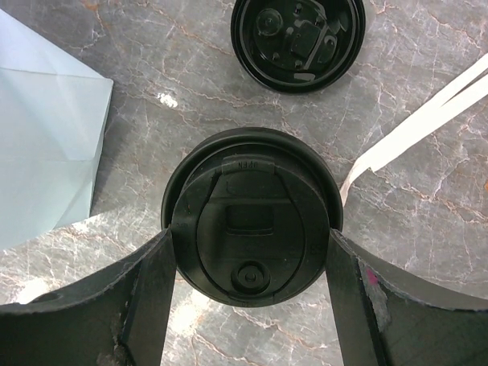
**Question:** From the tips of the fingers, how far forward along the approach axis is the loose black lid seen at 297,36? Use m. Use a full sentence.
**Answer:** The gripper's remaining advance to be level with the loose black lid seen at 297,36 is 0.153m.

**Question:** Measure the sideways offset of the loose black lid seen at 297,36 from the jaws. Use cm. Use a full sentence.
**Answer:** Measured sideways from the fingers, the position of the loose black lid seen at 297,36 is 3.3cm to the right.

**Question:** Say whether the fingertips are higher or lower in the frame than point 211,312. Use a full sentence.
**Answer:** The fingertips are higher in the frame.

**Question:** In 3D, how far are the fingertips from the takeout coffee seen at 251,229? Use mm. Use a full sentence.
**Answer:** The separation between the fingertips and the takeout coffee seen at 251,229 measures 10mm.

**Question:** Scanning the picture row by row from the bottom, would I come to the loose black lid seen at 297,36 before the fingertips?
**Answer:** No.

